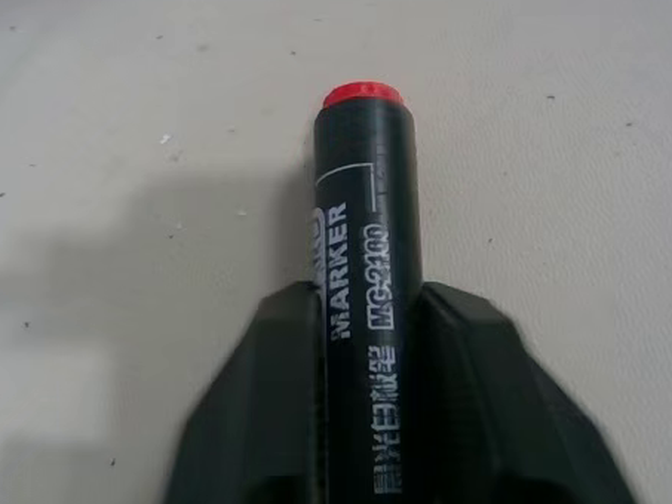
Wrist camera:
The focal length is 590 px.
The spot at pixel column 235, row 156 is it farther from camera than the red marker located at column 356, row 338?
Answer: Yes
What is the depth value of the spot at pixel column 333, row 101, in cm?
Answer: That's 10.3cm.
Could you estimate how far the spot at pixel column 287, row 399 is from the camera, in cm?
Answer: 6.6cm from the camera.
